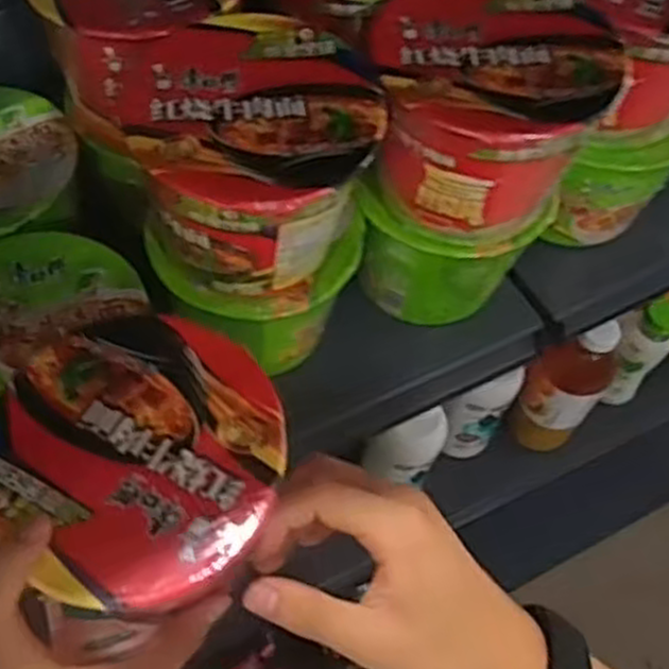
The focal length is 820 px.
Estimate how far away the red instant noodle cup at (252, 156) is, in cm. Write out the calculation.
Endpoints: (252, 14), (252, 298)
True span ≈ 16.0 cm
Apparent span = 298 - 14 = 284 px
Distance = focal length · true span / apparent span = 820 · 16.0 / 284 = 46.2 cm
